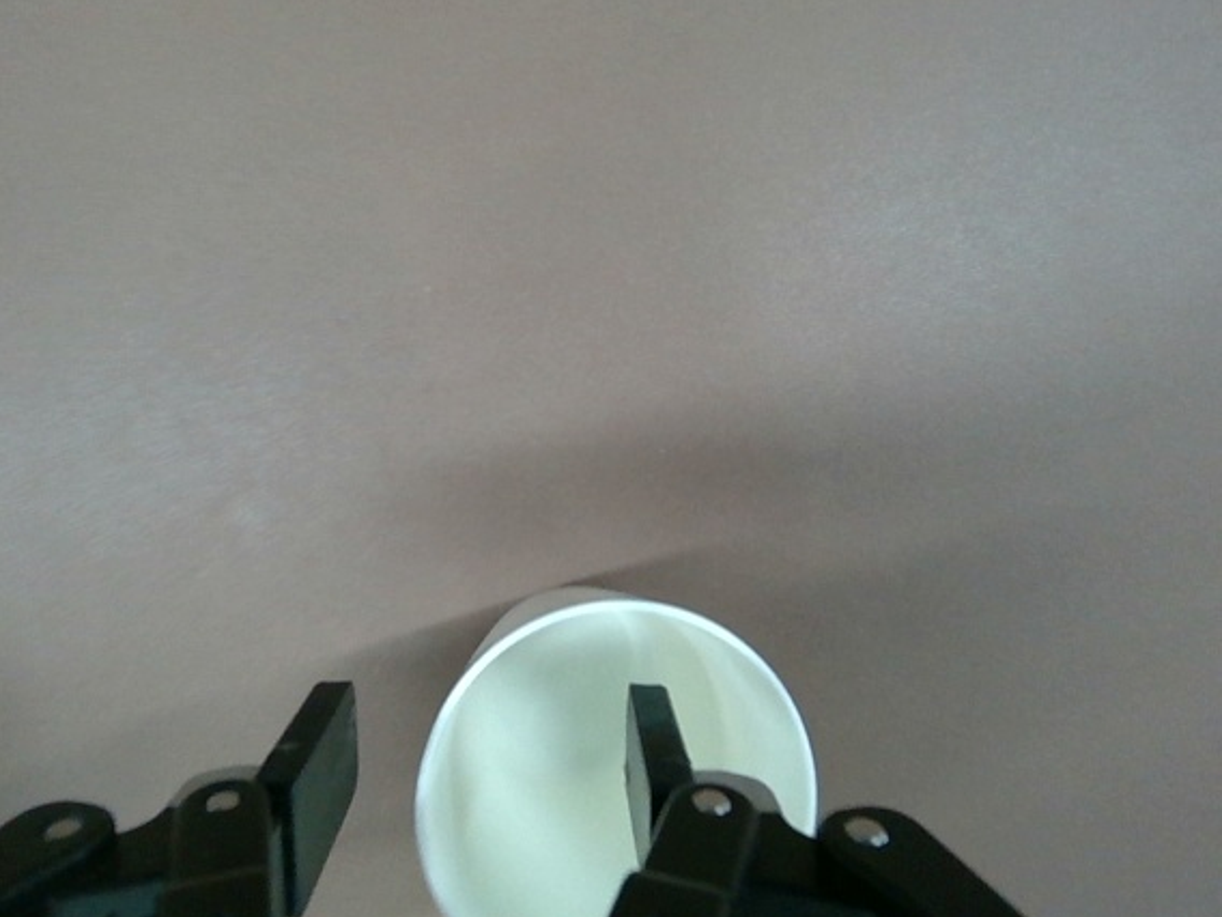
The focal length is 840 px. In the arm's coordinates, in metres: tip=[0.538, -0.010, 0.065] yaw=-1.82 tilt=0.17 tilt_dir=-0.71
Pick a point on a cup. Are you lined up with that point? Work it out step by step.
Cup: pixel (521, 806)
Where the gripper would land: (486, 676)
Error right in the picture ≈ 0.008 m
Error up in the picture ≈ -0.032 m
Picture right, in the arm's axes = (cos(yaw), sin(yaw)) = (cos(-1.82), sin(-1.82)) = (-0.247, -0.969)
Picture up, in the arm's axes = (-sin(yaw), cos(yaw)) = (0.969, -0.247)
Move = error right × picture right + error up × picture up = 0.008 × (-0.247, -0.969) + (-0.032) × (0.969, -0.247) = (-0.033, 0.000) m
New position = tip + move = (0.538, -0.010) + (-0.033, 0.000) = (0.505, -0.010) m
Distance to move = √((-0.033)² + 0.000²) = 0.033 m
Lined up (within 0.02 m)? 0.033 ≥ 0.02, so no
